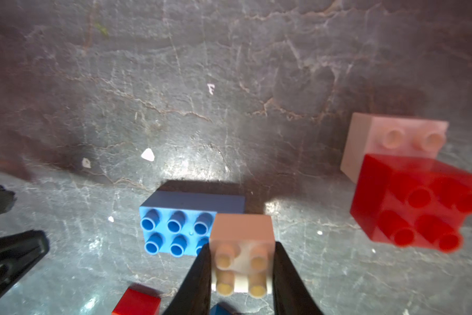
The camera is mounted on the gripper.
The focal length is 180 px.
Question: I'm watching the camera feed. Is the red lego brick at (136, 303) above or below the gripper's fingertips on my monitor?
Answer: below

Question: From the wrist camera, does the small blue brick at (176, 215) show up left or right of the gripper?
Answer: left

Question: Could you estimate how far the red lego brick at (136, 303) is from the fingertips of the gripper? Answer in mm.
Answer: 123 millimetres

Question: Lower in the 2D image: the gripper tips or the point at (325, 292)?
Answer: the point at (325, 292)

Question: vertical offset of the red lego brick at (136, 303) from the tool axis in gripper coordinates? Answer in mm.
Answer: 85 millimetres down

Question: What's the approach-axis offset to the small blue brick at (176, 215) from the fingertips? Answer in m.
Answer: 0.016 metres

